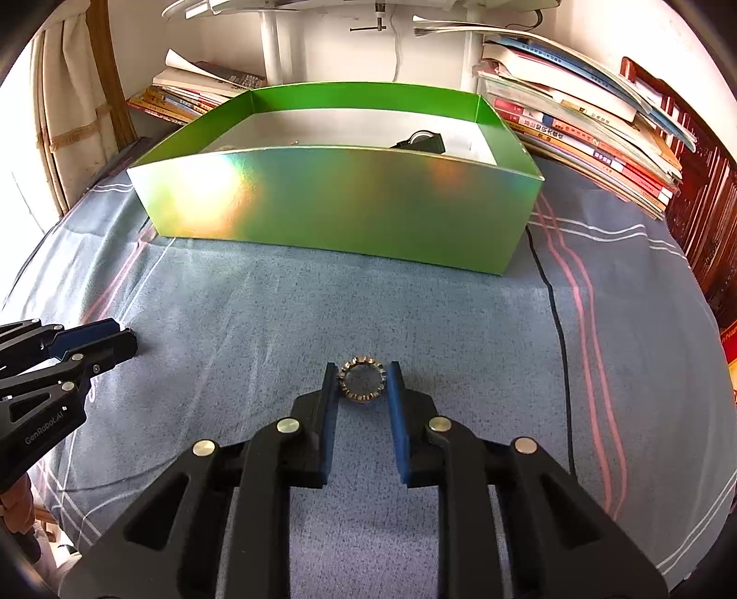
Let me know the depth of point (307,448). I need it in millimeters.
Approximately 70 millimeters.

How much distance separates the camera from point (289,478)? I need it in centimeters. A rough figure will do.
Roughly 6 centimeters.

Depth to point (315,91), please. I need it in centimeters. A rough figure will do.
About 25 centimeters from the camera.

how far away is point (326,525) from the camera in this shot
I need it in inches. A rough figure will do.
Estimated at 4 inches.

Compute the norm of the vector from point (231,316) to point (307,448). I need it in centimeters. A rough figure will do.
11 centimeters or so.

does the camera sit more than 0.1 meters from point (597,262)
yes

